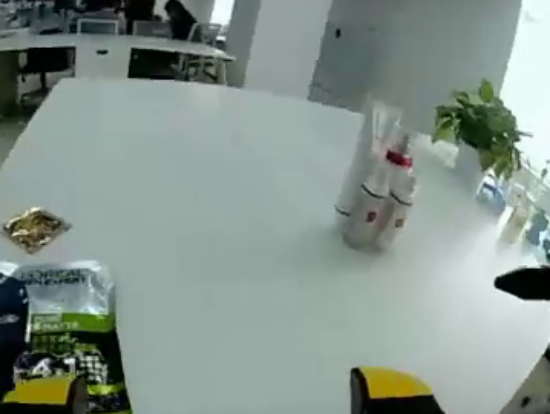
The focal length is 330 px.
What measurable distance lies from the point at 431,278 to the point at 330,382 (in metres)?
0.264

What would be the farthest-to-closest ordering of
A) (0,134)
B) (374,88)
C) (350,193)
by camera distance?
(374,88) > (0,134) > (350,193)

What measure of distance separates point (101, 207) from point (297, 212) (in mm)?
265

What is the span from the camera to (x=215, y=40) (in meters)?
3.248

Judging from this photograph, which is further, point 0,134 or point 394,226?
point 0,134

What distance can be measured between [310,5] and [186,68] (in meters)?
1.349

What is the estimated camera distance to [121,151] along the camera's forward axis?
0.478 metres

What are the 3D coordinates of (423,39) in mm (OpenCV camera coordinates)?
(1438, -1532, 2483)

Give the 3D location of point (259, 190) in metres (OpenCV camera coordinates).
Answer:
(-0.023, -0.024, 0.486)

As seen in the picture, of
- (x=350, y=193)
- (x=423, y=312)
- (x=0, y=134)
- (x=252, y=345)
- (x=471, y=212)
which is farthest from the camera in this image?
(x=0, y=134)

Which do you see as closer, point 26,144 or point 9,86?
point 26,144

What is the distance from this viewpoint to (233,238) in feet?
1.208

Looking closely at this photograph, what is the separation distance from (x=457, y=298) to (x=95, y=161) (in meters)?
0.573

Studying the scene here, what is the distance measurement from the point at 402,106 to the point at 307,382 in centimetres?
302.2

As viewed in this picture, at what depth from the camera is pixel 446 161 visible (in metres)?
1.231

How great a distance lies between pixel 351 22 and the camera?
312.1 cm

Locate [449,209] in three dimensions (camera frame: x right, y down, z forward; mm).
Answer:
(433, -1, 715)

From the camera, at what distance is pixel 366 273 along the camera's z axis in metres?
0.389

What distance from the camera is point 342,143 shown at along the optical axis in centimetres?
87.0

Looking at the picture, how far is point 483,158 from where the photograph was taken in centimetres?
94.5

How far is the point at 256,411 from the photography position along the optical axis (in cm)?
20.1

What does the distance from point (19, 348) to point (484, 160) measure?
1.234m

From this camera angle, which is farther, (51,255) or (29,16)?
(29,16)
